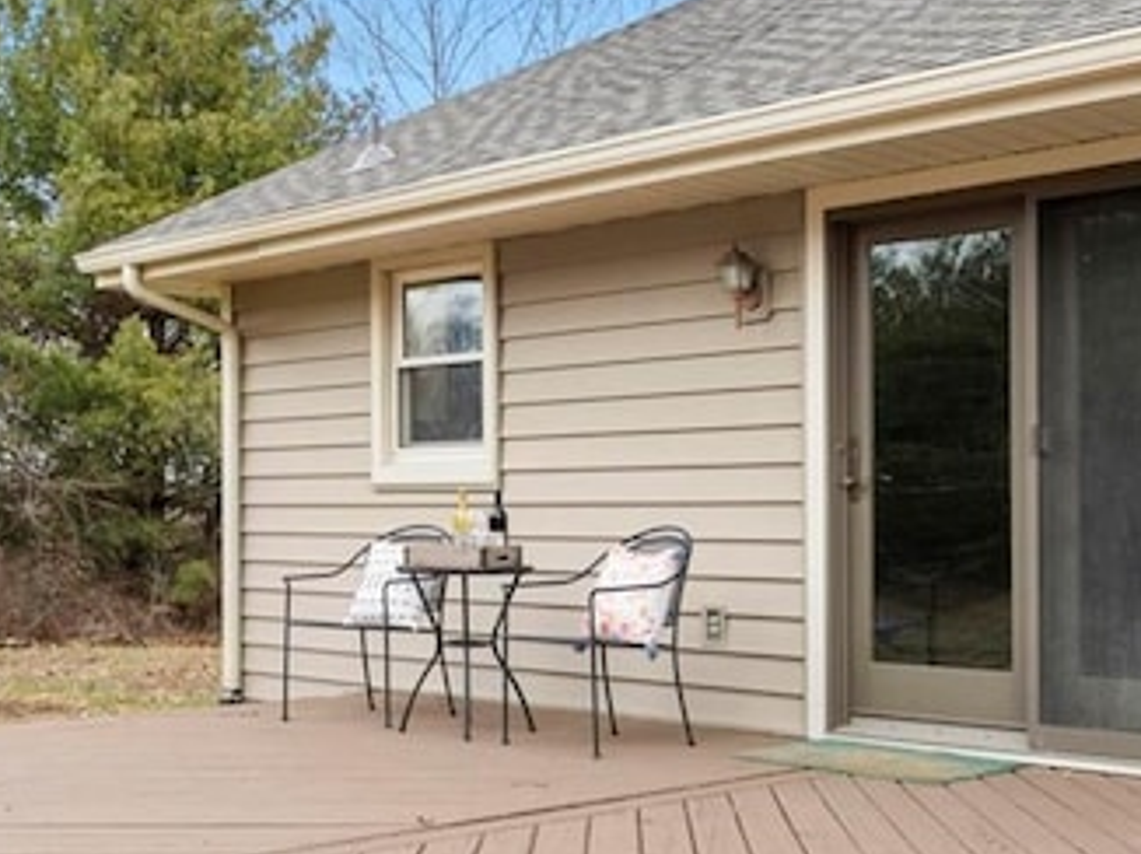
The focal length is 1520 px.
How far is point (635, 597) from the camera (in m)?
4.809
